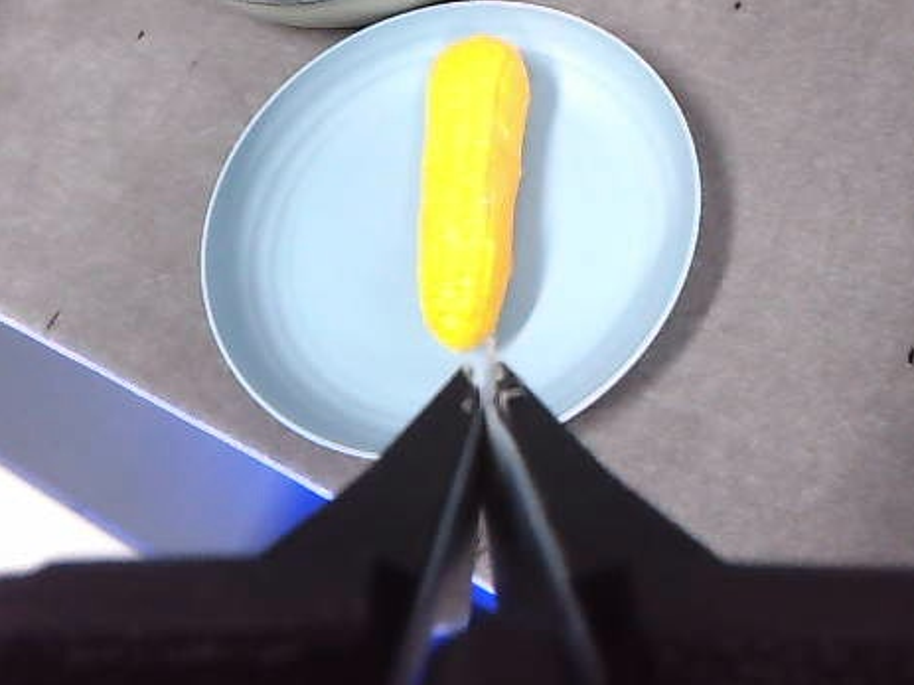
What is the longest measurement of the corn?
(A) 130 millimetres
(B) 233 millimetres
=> A
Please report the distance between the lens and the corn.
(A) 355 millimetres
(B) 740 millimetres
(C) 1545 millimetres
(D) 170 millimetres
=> A
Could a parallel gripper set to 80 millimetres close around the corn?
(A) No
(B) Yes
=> B
